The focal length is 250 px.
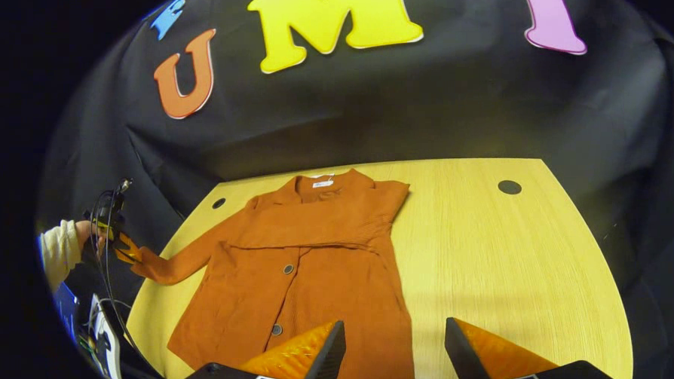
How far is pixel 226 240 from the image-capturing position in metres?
0.545

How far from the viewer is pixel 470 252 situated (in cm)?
34.0

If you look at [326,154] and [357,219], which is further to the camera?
[326,154]

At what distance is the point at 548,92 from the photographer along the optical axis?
358 mm

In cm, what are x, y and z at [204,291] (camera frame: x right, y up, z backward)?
(-30.2, -22.3, -42.5)

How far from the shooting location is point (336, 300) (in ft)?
1.091

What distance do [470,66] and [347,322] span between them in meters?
0.585

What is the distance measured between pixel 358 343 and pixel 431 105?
541mm

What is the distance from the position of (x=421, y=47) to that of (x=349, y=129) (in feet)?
0.934

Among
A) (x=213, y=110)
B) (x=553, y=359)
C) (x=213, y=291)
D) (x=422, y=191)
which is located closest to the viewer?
(x=553, y=359)

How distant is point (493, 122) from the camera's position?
1.549 ft

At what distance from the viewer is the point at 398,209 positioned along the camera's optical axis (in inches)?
18.46

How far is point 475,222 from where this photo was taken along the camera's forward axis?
392mm

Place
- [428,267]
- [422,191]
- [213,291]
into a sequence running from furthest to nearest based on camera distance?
[422,191] → [213,291] → [428,267]

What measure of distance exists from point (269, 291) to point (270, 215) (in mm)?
244

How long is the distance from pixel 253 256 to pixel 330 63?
491 millimetres

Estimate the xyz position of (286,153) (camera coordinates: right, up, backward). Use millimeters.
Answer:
(-151, 121, -696)

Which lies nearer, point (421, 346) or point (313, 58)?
point (421, 346)

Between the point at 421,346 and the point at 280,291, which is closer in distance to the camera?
the point at 421,346

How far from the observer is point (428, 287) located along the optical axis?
1.022 ft

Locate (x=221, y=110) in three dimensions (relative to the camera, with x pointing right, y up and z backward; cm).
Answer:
(-34.1, 26.2, -60.3)

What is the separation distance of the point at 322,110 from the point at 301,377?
578mm

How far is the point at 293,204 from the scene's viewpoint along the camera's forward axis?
0.599 m
